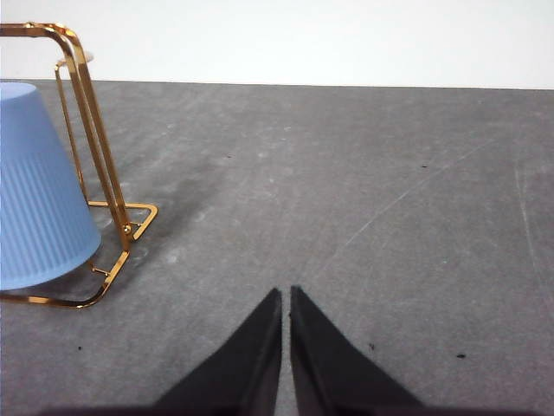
farther item, the surface at (274, 366) vs the surface at (132, 297) ... the surface at (132, 297)
dist the surface at (75, 304) to the surface at (72, 70) ... 6 inches
the surface at (75, 304) depth value ... 11 inches
range to the surface at (72, 70) ... 10 inches
farther from camera (the surface at (80, 68) vs the surface at (224, 44)) ... the surface at (224, 44)
